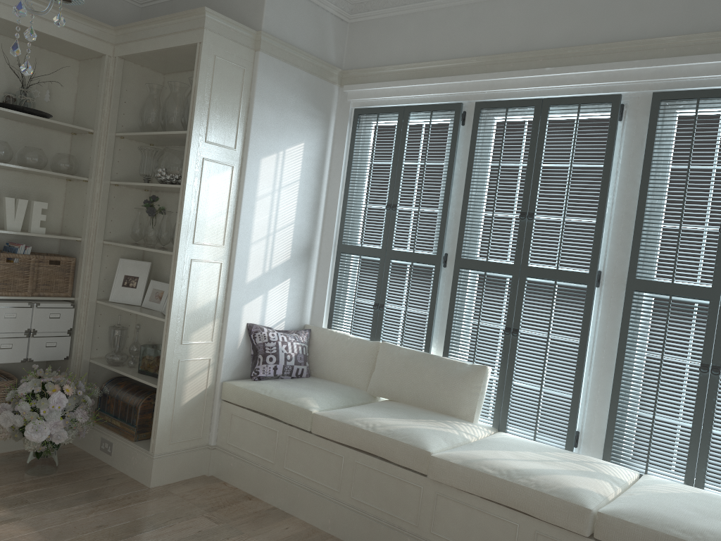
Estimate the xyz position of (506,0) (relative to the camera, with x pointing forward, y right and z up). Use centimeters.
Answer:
(377, 88, 163)

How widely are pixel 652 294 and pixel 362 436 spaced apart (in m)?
1.69

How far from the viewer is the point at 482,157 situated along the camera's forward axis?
3861 millimetres

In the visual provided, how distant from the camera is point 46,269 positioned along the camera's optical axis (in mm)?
4120

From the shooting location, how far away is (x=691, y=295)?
3053mm

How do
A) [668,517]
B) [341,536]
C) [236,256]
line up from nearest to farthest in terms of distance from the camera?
1. [668,517]
2. [341,536]
3. [236,256]

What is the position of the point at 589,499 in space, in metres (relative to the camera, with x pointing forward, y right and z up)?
(2.62, 0.96, -0.96)

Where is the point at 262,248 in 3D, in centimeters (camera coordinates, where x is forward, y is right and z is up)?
(412, -65, 15)

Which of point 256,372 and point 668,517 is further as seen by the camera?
point 256,372

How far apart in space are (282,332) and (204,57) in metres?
1.82

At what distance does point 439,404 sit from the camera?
3.70m

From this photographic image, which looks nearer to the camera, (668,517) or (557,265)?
(668,517)

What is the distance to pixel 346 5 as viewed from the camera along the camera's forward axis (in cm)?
444

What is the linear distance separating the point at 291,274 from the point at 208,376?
91 centimetres

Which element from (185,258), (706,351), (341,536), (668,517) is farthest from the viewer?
(185,258)

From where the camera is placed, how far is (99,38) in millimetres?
4112

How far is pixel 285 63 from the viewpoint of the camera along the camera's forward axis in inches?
161

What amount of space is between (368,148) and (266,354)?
1600 mm

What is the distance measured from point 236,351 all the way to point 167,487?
90cm

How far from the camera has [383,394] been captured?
13.0 ft

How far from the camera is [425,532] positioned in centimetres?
303

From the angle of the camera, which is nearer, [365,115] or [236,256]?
[236,256]

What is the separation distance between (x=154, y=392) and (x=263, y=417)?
0.75 meters
